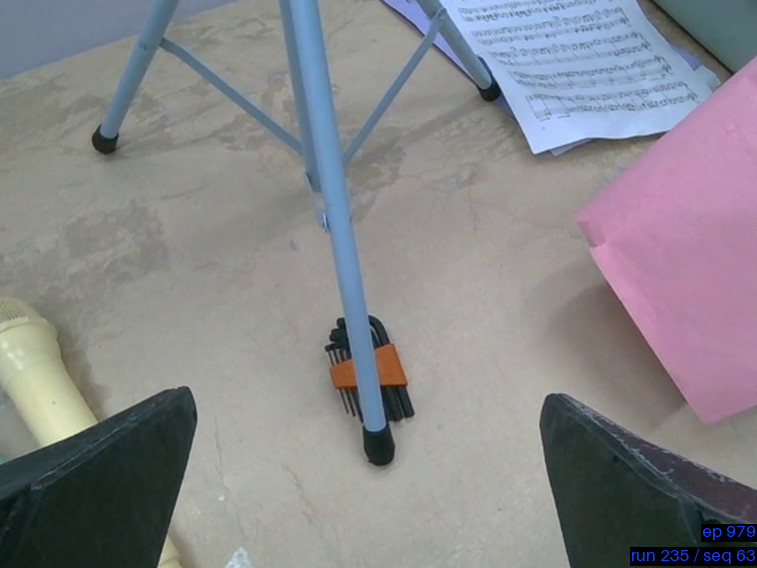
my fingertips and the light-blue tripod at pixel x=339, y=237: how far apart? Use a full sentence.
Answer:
Measured at the fingertips, my distance to the light-blue tripod at pixel x=339, y=237 is 17.7cm.
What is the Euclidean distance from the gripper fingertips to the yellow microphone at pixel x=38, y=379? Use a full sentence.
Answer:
Measured at the fingertips, my distance to the yellow microphone at pixel x=38, y=379 is 30.5cm.
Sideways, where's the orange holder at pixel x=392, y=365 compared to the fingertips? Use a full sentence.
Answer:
The side-to-side move that centers the gripper on the orange holder at pixel x=392, y=365 is 0.5cm to the right.
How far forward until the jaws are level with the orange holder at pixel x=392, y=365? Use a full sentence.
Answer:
Only counting the approach direction, the orange holder at pixel x=392, y=365 is forward of the fingertip plane by 15.5cm.
